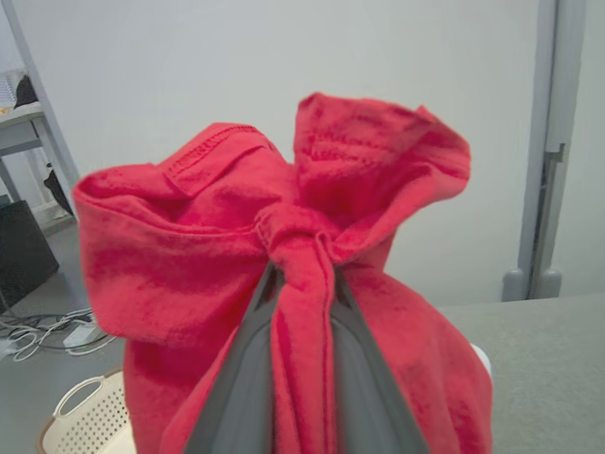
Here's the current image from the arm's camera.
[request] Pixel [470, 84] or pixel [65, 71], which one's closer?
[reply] The closer one is pixel [470, 84].
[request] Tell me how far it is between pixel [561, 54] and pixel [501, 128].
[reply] About 141 mm apart.
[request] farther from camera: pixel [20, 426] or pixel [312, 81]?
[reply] It's pixel [20, 426].
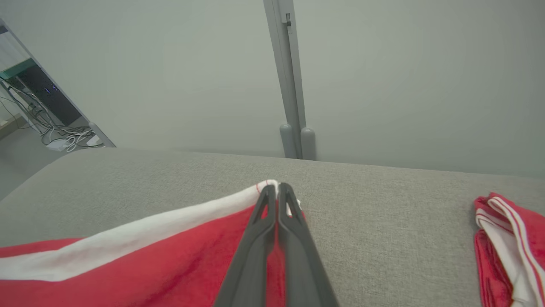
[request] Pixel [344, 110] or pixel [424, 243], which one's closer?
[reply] The closer one is pixel [424, 243].
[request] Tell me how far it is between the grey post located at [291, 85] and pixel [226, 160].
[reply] About 296 mm apart.
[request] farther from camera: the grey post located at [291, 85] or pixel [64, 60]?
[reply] It's pixel [64, 60].
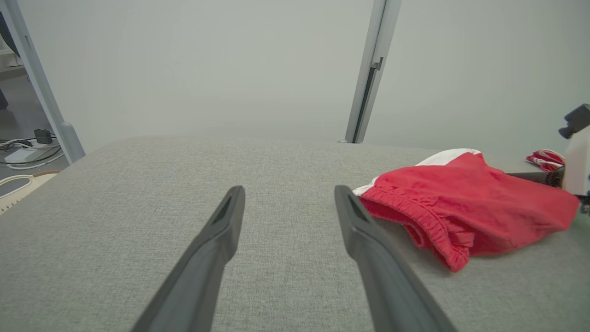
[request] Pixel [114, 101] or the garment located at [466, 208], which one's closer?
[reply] The closer one is the garment located at [466, 208].
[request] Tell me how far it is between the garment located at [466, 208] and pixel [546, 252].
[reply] About 121 mm apart.
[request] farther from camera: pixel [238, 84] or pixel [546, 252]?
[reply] It's pixel [238, 84].
